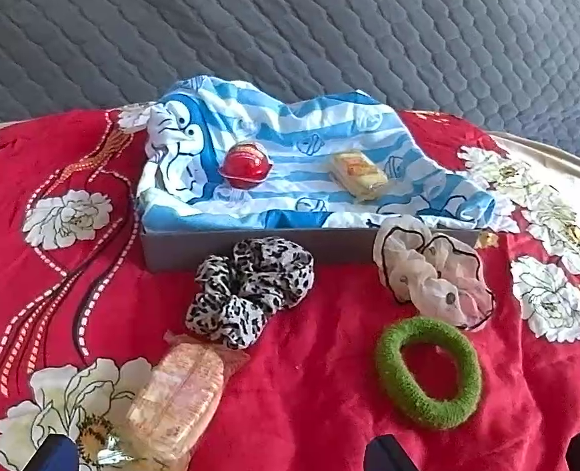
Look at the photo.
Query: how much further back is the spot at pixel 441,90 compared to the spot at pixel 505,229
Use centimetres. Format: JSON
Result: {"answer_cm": 39.2}
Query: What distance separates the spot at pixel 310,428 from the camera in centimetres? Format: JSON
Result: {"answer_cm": 22.4}
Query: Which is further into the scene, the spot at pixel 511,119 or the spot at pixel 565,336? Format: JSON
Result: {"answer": "spot at pixel 511,119"}
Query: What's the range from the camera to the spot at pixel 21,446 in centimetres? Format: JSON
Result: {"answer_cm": 16.9}
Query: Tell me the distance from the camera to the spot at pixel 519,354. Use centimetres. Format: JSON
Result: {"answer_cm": 28.4}
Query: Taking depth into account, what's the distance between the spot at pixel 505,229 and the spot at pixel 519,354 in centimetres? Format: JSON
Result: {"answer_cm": 17.2}
